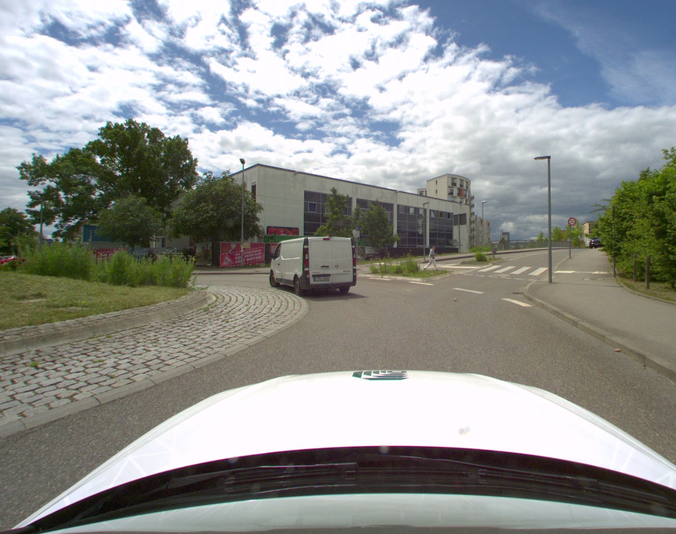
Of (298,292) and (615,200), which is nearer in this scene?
(298,292)

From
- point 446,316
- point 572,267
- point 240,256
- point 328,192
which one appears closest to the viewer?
point 446,316

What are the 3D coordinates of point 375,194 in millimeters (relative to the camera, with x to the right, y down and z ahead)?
(5408, -9995, 45559)

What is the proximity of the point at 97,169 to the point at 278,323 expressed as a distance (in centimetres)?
4141

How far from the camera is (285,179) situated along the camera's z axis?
121 ft

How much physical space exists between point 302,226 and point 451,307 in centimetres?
3141

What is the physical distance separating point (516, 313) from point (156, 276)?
35.9 feet

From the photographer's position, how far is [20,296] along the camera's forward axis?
7754mm

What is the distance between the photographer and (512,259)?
82.7 ft

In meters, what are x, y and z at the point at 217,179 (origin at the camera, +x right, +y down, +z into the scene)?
(-10.09, -7.40, 29.25)

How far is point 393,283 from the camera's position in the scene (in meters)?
14.5

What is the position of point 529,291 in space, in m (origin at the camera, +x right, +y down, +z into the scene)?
(6.16, 0.77, 10.15)

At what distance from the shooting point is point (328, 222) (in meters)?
33.8

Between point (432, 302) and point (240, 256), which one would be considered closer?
point (432, 302)

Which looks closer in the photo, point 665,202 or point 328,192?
point 665,202

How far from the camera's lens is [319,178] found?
3965 cm

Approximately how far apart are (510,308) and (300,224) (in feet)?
106

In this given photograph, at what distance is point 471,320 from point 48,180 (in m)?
46.3

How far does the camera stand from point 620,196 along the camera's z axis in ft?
43.8

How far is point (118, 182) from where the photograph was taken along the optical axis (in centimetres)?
4036

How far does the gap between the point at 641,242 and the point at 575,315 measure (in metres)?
8.89

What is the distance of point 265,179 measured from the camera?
3555 centimetres

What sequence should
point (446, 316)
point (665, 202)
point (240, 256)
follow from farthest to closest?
point (240, 256) → point (665, 202) → point (446, 316)
